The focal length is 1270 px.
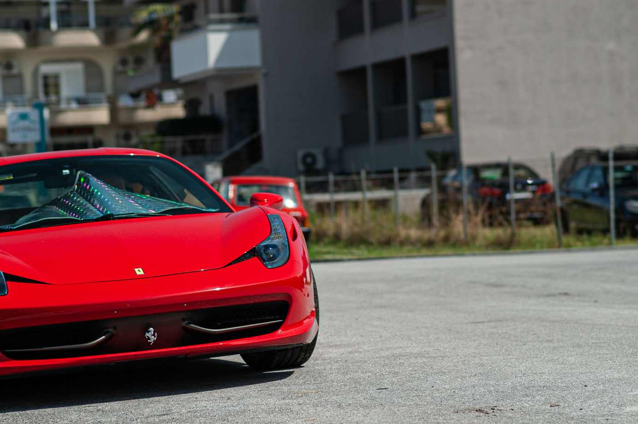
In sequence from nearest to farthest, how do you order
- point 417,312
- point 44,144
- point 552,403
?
point 552,403 < point 417,312 < point 44,144

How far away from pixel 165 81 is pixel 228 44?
12.0 metres

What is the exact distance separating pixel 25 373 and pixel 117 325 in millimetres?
564

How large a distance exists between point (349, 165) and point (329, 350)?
33.7 m

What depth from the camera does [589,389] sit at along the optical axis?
21.4 ft

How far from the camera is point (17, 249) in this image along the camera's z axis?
691 centimetres

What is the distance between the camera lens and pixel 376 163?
1606 inches

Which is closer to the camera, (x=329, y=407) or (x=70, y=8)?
(x=329, y=407)

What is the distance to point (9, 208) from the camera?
7.73 metres

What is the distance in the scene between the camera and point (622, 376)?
696 centimetres

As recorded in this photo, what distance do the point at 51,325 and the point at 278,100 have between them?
3617cm

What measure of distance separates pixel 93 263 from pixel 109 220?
770 millimetres

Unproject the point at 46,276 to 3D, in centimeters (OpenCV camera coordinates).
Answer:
(-144, 34, 663)

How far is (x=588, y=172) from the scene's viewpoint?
85.4ft

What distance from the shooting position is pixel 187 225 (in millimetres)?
7305

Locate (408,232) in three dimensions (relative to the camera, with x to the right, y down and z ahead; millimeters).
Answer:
(1782, 418, 25584)

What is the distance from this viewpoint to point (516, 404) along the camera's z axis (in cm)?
617

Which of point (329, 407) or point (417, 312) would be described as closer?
point (329, 407)

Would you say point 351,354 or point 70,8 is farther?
point 70,8

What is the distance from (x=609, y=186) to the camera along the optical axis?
970 inches

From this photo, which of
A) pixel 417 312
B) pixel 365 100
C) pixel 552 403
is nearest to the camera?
pixel 552 403

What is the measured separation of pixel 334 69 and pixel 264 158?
3.81m

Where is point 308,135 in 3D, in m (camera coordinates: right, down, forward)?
(-0.36, -2.55, 42.91)
